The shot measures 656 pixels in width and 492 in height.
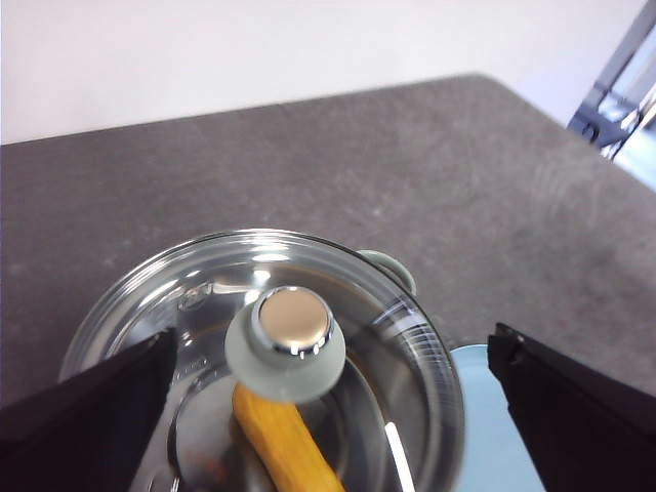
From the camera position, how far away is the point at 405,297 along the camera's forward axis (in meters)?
0.359

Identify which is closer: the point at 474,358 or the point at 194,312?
the point at 194,312

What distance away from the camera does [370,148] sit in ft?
2.425

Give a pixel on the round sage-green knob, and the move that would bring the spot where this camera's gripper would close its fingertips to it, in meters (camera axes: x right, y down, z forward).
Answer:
(286, 342), offset (-0.026, 0.024, 0.115)

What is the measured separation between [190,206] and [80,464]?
500mm

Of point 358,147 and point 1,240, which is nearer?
point 1,240

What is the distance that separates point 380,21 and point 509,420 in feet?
2.108

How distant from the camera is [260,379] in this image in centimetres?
25.6

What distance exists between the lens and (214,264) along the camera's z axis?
35.2 centimetres

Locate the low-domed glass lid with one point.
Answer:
(267, 359)

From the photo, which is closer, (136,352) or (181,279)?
(136,352)

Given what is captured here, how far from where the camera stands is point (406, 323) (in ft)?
1.140

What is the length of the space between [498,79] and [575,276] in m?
0.664

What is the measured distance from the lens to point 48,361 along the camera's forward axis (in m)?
0.404

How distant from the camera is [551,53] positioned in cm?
117.7

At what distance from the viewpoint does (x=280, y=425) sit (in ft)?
1.041

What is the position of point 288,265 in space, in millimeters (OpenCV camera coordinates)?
(-38, 16, 374)

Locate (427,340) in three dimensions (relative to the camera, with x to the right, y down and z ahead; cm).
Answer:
(6.7, 6.8, 33.6)

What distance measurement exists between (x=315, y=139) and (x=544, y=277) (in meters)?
0.385
